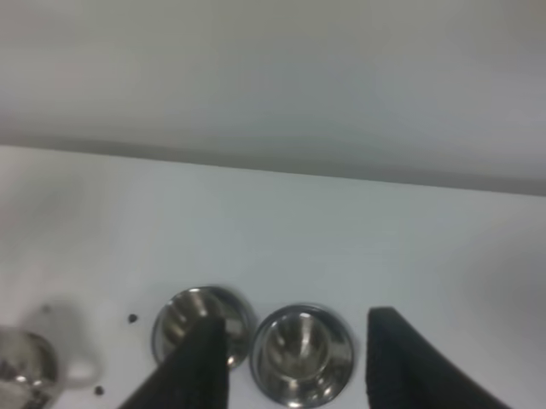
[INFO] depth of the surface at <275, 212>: 56.8 cm
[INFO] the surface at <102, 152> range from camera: 68.6 cm
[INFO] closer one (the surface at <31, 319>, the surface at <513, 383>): the surface at <513, 383>
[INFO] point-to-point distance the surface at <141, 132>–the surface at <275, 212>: 20.3 cm
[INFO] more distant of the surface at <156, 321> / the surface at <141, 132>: the surface at <141, 132>
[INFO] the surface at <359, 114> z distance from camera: 53.5 cm
